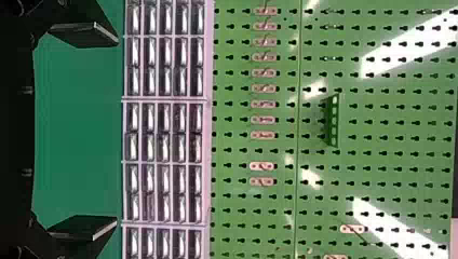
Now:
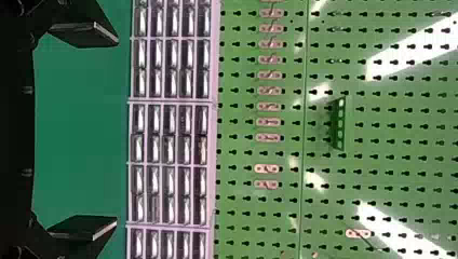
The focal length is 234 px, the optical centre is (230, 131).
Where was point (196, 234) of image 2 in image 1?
[191, 232]
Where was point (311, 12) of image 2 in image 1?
[305, 10]
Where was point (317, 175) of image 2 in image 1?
[311, 172]
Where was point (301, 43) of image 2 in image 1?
[295, 41]
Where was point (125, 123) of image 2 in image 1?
[120, 122]
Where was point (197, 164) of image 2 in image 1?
[192, 162]
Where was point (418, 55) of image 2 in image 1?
[410, 52]
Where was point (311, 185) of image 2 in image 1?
[306, 181]
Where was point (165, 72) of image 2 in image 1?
[159, 70]
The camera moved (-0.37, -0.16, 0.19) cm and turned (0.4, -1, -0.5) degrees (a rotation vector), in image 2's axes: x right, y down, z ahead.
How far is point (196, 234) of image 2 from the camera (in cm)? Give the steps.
Match in image 1: (191, 232)
Lens distortion: small
Corrected for the turn = (191, 232) rotated by (-0.4, 1, 0.5) degrees = (194, 233)
Parallax in x = 194 − 196 = -2 px, too small to triangulate
Depth ≈ 60.6 cm
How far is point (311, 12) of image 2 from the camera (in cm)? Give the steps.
Match in image 1: (305, 10)
Lens distortion: small
Corrected for the turn = (305, 10) rotated by (-0.4, 1, 0.5) degrees = (310, 12)
Parallax in x = 310 − 311 = -1 px, too small to triangulate
Depth ≈ 73.2 cm
